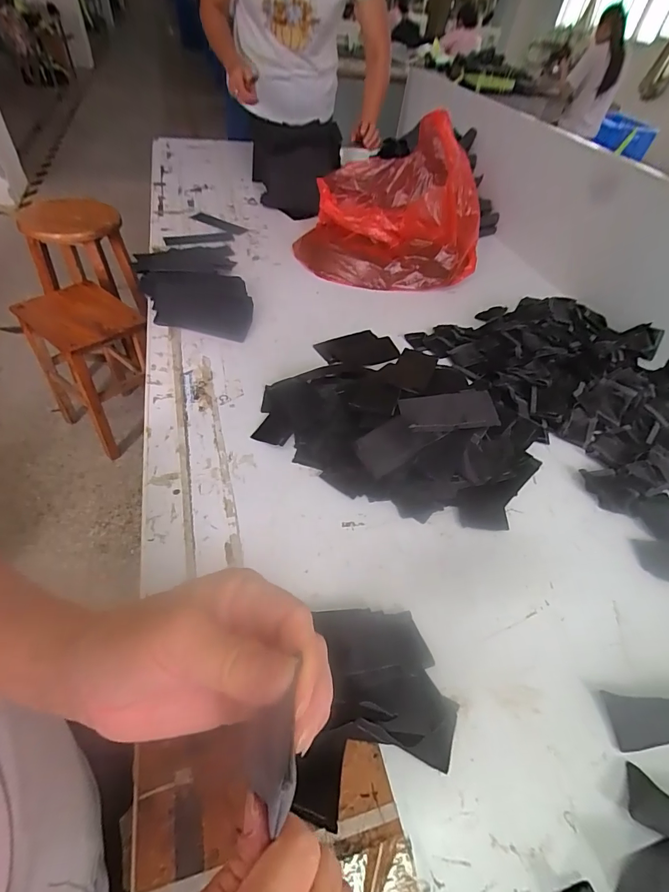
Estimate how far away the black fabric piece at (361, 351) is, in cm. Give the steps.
Opposite edges: (323, 358), (392, 342)
Physical size ≈ 12.0 cm
Size in the image = √((392 − 323)² + (358 − 342)²) = 71 px
Focal length ≈ 410 px
Depth = focal length × physical size ÷ size in the image = 410 × 12.0 ÷ 71 = 69.3 cm
